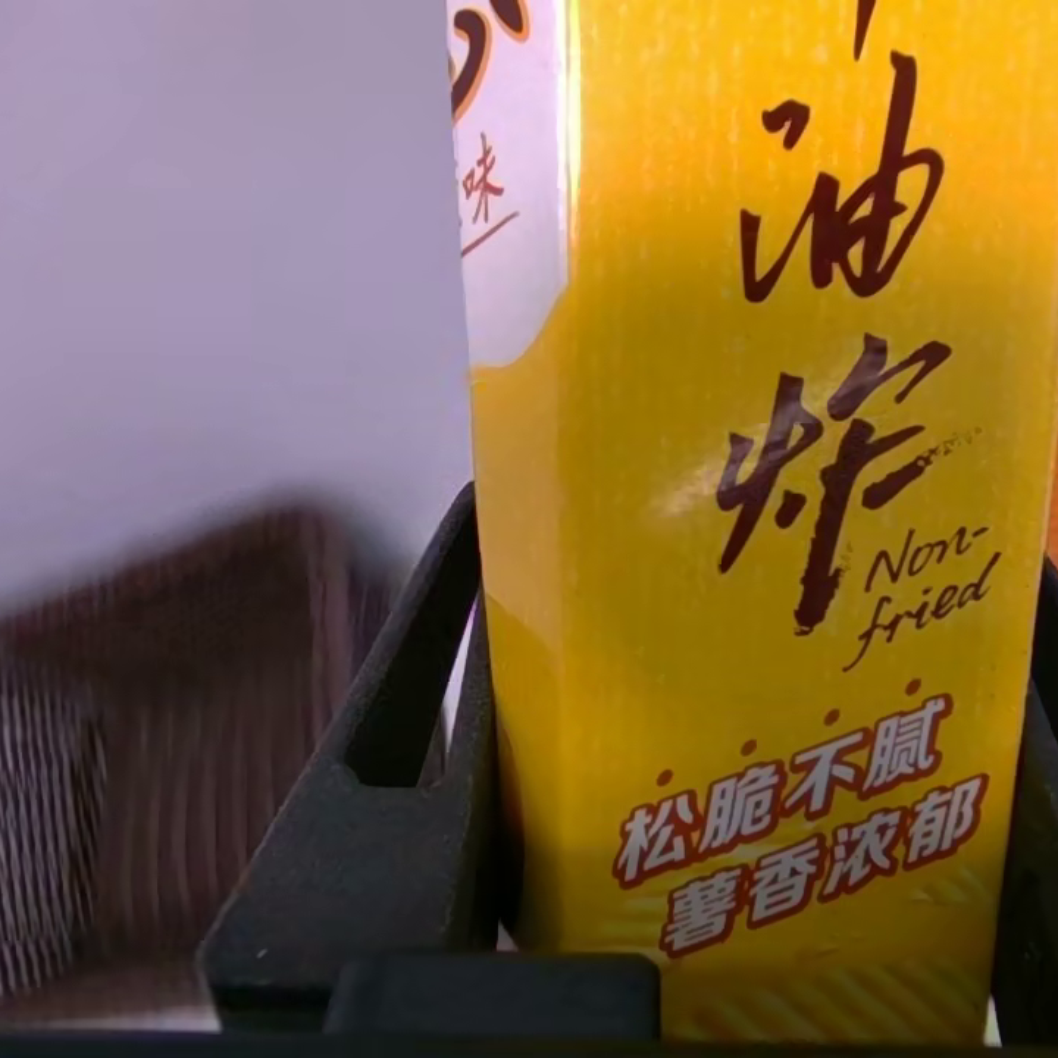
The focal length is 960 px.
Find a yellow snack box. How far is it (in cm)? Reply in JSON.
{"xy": [767, 174], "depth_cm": 6.8}
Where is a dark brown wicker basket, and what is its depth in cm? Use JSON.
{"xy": [115, 722], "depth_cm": 54.6}
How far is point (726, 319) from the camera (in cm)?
7.0
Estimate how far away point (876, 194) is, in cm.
7.0
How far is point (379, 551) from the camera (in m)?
0.47
